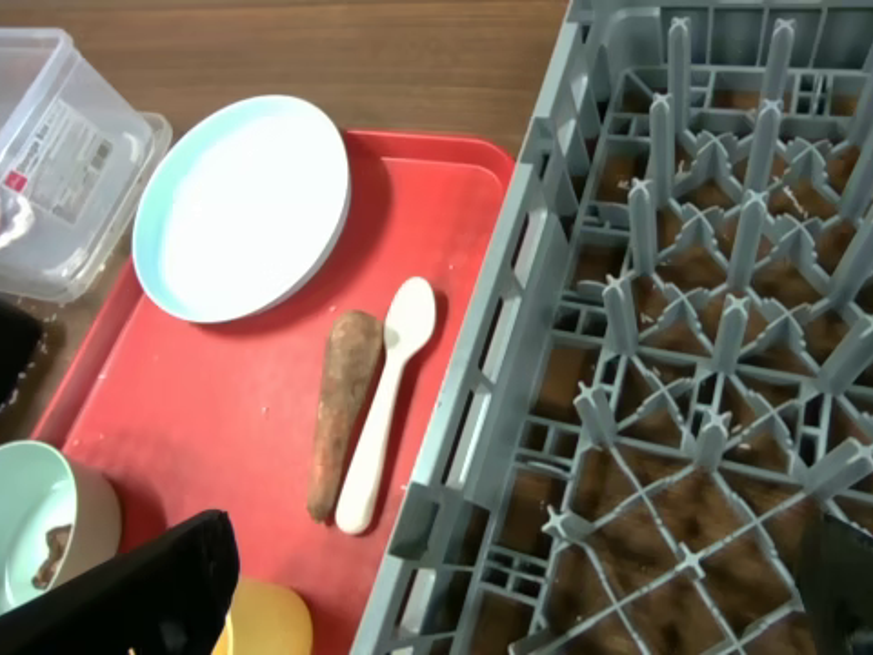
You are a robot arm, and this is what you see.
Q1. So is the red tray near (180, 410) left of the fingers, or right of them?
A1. left

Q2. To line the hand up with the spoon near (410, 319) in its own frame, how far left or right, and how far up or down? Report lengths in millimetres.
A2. left 69, down 80

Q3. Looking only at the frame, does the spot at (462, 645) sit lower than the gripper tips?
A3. yes

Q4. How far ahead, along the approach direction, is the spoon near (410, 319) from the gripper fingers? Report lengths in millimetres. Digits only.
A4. 270

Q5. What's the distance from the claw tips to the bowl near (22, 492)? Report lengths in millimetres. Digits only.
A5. 428

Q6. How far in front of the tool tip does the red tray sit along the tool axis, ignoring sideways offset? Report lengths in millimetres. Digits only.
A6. 267

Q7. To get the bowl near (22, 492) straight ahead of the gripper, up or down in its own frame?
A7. down

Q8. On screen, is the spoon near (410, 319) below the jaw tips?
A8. no

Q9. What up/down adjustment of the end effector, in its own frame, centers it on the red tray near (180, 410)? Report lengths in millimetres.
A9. down 147

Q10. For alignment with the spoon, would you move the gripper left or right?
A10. left

